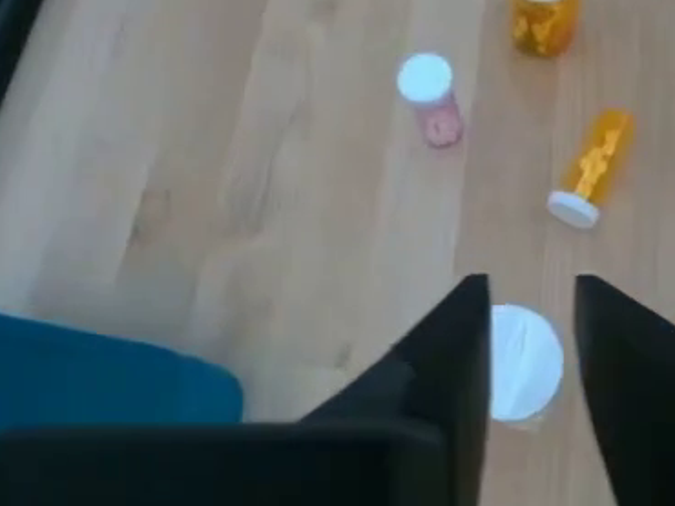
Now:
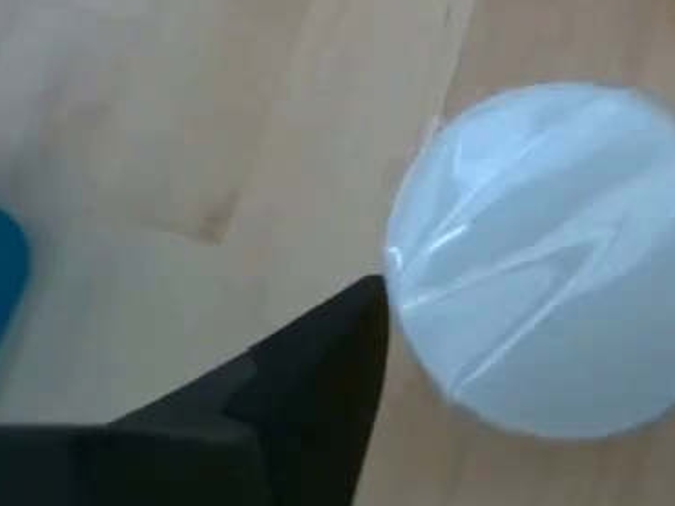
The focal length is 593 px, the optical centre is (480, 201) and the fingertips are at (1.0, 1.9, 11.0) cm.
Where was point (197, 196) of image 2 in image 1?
[332, 344]
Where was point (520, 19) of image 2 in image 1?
[482, 233]
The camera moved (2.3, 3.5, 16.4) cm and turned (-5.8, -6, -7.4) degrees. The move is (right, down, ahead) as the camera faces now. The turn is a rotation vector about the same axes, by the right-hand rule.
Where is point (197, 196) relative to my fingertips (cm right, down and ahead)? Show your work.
Match in image 1: (332, 344)
Lens distortion: small
Corrected for the turn = (332, 344) rotated by (5.8, 6, 7.4) degrees = (386, 264)
Parallax in x = 386 - 197 = 189 px
Pixels from centre = 386 - 480 = -94 px
Depth = (focal length * move right - pixels from centre * move ahead) / parallax = (593 * 2.3 - (-94) * 16.4) / 189 = (1363.9 - (-1541.6)) / 189 = 2905.5 / 189 = 15.4 cm
Right of the camera = (x - centre x) * depth / focal length = (197 - 480) * 15.4 / 593 = -7.3 cm
Down from the camera = (y - centre y) * depth / focal length = (196 - 201) * 15.4 / 593 = -0.1 cm
From the fingertips = (right, down, depth) - fingertips = (-7.3, -0.1, 15.4) - (1.0, 1.9, 11.0) = (-8.3, -2.0, 4.4) cm
Is that point where the fingertips would close? no
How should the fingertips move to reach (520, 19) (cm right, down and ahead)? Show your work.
Match in image 1: (482, 233)
Lens distortion: small
Corrected for the turn = (482, 233) rotated by (5.8, 6, 7.4) degrees = (544, 177)
Parallax in y = 177 - 19 = 158 px
Pixels from centre = 177 - 201 = -24 px
Depth = (focal length * move down - pixels from centre * move ahead) / parallax = (593 * 3.5 - (-24) * 16.4) / 158 = (2075.5 - (-393.6)) / 158 = 2469.1 / 158 = 15.6 cm
Right of the camera = (x - centre x) * depth / focal length = (520 - 480) * 15.6 / 593 = 1.1 cm
Down from the camera = (y - centre y) * depth / focal length = (19 - 201) * 15.6 / 593 = -4.8 cm
From the fingertips = (right, down, depth) - fingertips = (1.1, -4.8, 15.6) - (1.0, 1.9, 11.0) = (0.1, -6.7, 4.6) cm
Is that point where the fingertips would close? no
